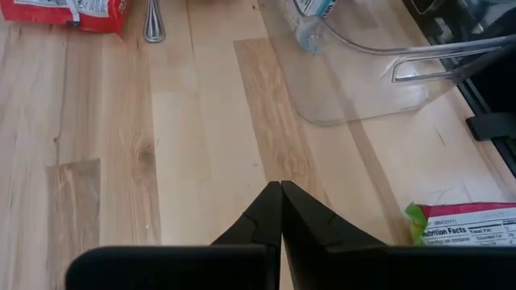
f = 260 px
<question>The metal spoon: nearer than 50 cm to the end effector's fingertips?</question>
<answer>Yes</answer>
